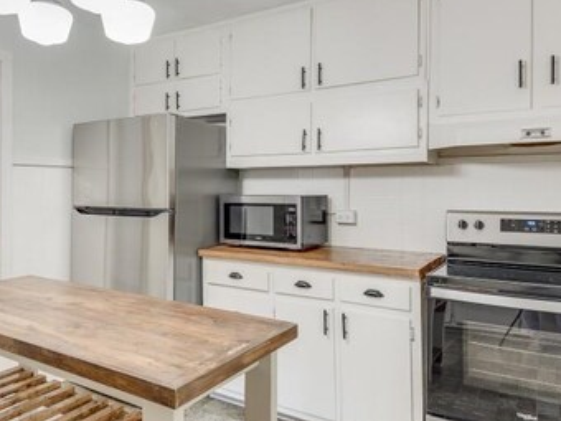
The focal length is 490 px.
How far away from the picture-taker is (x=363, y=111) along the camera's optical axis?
277cm

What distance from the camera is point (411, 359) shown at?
7.98ft

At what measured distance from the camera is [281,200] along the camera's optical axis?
113 inches

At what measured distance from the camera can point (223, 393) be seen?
2.98 meters

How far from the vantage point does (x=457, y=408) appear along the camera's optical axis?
2326mm

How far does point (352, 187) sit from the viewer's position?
10.2ft

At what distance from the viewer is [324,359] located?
2.63 meters

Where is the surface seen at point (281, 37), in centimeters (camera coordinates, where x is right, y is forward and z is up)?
(0, 295, 105)

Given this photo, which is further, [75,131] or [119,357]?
[75,131]

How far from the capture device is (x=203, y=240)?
3021 mm

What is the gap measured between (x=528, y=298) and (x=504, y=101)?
905 mm

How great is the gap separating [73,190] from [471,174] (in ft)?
7.83

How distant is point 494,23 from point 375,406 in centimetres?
190

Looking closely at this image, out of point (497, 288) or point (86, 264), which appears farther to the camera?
point (86, 264)

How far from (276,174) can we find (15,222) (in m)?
1.67

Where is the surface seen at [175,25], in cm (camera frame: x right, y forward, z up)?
(-71, 320, 125)

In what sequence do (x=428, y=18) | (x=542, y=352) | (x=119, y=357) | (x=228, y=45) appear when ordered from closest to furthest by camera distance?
(x=119, y=357)
(x=542, y=352)
(x=428, y=18)
(x=228, y=45)

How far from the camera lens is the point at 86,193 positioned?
119 inches

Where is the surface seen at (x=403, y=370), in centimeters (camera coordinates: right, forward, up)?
(54, 245, -73)

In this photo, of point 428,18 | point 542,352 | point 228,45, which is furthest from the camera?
point 228,45

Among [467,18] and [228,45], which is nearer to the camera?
[467,18]

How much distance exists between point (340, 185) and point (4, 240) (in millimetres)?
2041

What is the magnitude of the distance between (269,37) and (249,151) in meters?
0.71
